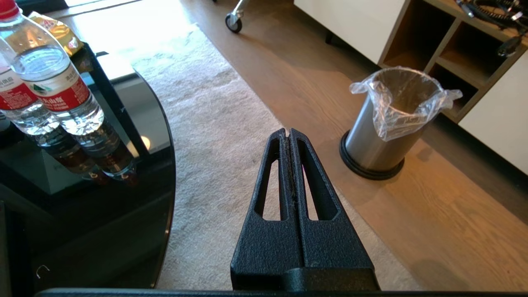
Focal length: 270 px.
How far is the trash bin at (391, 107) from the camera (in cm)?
83.0
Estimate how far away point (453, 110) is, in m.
0.94
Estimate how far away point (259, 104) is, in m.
1.12
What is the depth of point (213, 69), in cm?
124.5
